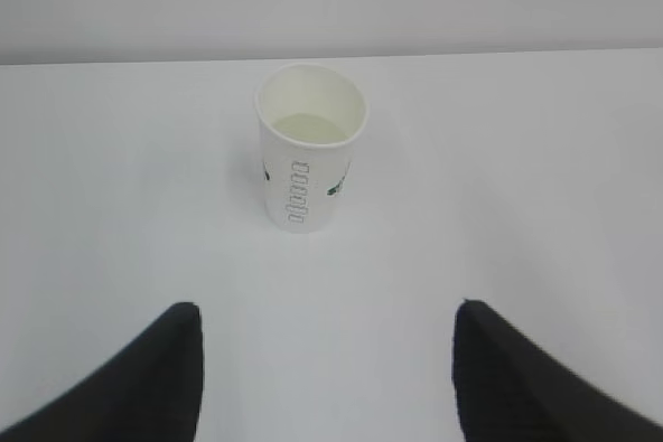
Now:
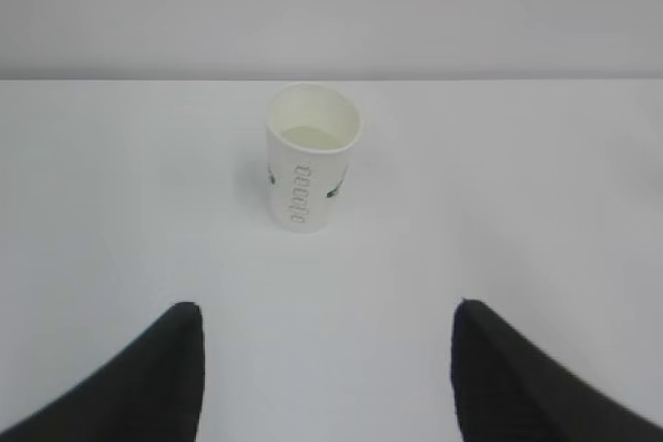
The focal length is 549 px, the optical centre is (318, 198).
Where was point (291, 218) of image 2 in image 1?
[290, 218]
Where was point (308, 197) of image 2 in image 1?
[307, 195]
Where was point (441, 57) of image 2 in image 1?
[453, 31]
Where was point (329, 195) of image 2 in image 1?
[331, 192]
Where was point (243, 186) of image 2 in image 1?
[236, 181]
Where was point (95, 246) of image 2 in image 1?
[70, 255]
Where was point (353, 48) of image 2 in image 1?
[356, 23]
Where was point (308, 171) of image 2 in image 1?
[306, 167]
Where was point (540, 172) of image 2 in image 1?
[565, 158]
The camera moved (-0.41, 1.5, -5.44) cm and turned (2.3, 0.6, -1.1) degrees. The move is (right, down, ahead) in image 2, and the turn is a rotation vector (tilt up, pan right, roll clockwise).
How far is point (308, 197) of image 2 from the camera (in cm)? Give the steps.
Same point in image 1: (307, 195)
Lens distortion: small
Without the rotation = (307, 195) rotated by (-2.3, -0.6, 1.1) degrees = (301, 217)
Disparity in y = 217 - 197 = 20 px
Pixels from centre = 217 - 198 = 19 px
Depth = (focal length * move down - pixels from centre * move ahead) / disparity = (549 * 1.5 - 19 * (-5.44)) / 20 = (823.5 - (-103.36)) / 20 = 926.86 / 20 = 46.3 cm
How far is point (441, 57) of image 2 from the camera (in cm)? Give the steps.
Same point in image 1: (453, 31)
Lens distortion: small
Without the rotation = (453, 31) rotated by (-2.3, -0.6, 1.1) degrees = (448, 58)
Disparity in x = 448 - 441 = 7 px, too small to triangulate
Depth ≈ 72.4 cm
